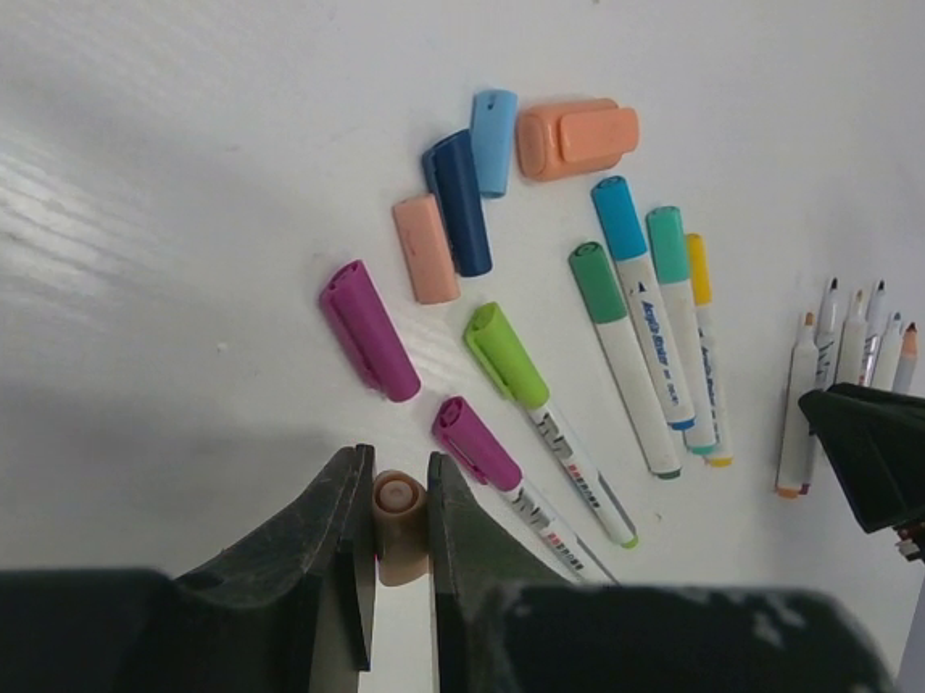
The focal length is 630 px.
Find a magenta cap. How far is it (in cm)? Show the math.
Location: (348, 302)
Opposite edges: (335, 272), (399, 402)
Size in pixels = √((399 − 335)² + (402 − 272)²) = 145 px
True size ≈ 4.1 cm
Distance from the camera = focal length × true size / size in pixels = 630 × 4.1 / 145 = 17.8 cm
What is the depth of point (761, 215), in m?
0.317
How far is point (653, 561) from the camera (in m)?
0.304
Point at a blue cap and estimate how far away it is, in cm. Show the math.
Location: (614, 205)
Opposite edges: (606, 179), (631, 258)
Size in pixels = √((631 − 606)² + (258 − 179)²) = 83 px
True size ≈ 3.1 cm
Distance from the camera = focal length × true size / size in pixels = 630 × 3.1 / 83 = 23.5 cm
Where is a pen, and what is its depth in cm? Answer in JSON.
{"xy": [489, 337], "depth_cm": 19.9}
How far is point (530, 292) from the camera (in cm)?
22.1
